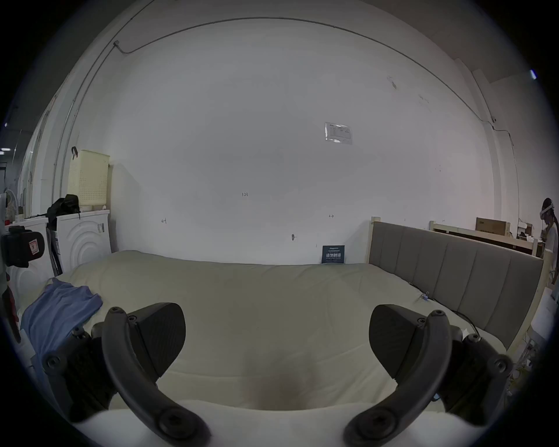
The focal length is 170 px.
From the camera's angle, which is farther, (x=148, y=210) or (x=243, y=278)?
(x=148, y=210)

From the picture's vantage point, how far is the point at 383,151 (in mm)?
1117

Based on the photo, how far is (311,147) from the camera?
1.078 m

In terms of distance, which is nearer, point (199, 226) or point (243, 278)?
point (243, 278)

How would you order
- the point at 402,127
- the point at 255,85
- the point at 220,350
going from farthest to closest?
the point at 402,127
the point at 255,85
the point at 220,350

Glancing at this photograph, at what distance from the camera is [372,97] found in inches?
41.62

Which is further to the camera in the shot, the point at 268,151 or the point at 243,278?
the point at 268,151

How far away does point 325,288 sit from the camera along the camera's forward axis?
28.57 inches

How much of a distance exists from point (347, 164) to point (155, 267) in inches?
58.68

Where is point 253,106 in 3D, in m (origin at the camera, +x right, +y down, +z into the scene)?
(-0.195, -0.865, 1.010)

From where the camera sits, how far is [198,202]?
1.059 metres

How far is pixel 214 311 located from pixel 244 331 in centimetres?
15.3

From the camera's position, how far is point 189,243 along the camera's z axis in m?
1.082

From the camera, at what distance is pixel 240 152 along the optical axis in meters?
1.045

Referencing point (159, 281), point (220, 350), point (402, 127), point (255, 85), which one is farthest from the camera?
point (402, 127)

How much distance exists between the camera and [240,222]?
1.097 metres

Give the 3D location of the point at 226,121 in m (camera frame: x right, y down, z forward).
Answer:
(-0.387, -0.740, 1.008)

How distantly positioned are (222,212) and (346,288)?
886 mm

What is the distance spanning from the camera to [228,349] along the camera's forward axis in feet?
1.146

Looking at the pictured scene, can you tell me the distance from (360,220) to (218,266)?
1055mm

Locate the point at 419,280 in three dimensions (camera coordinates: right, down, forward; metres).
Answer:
(0.664, 0.269, 0.572)

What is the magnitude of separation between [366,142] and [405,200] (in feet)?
2.012

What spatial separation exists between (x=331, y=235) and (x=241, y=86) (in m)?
1.352
